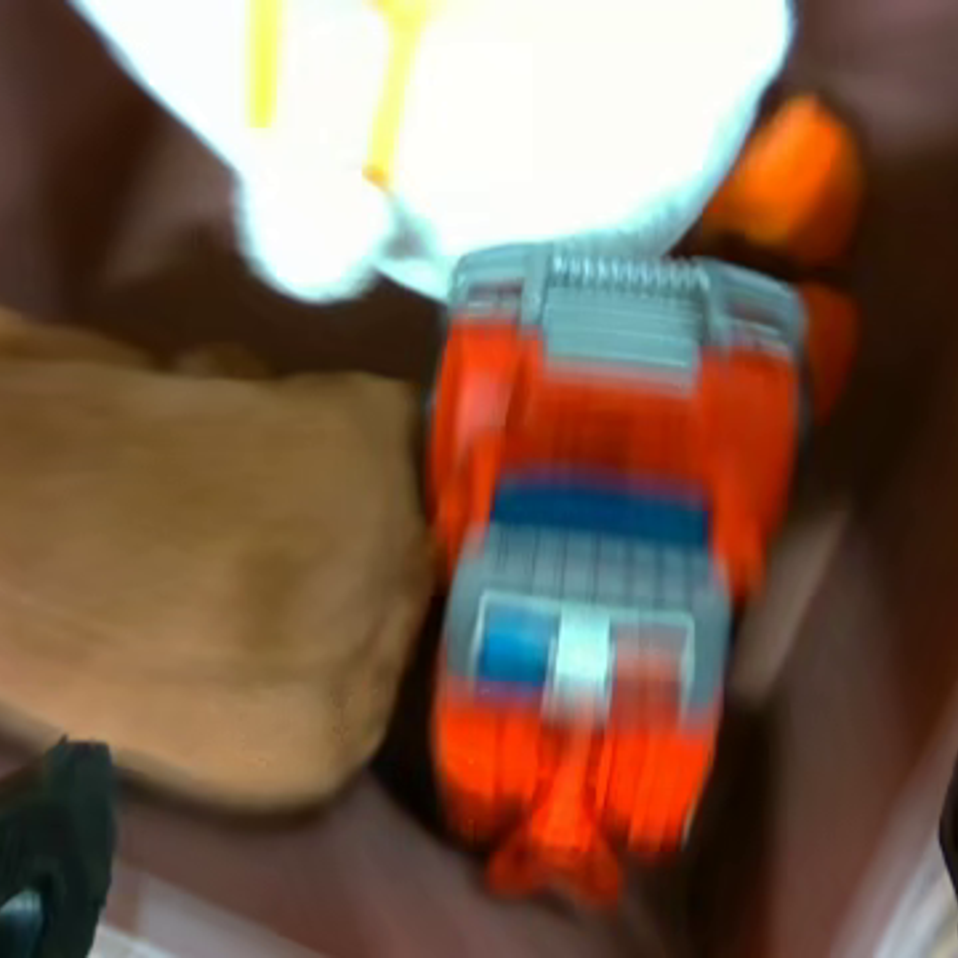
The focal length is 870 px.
To make space for a caption beside the brown plush near (x=110, y=536), away from the white plush duck near (x=435, y=129), should the image be padded on the left or right edge? Answer: left
Using only one horizontal arrow key, which one, right or left, walks a crosshair from the white plush duck near (x=435, y=129) onto the brown plush near (x=110, y=536)? Answer: left
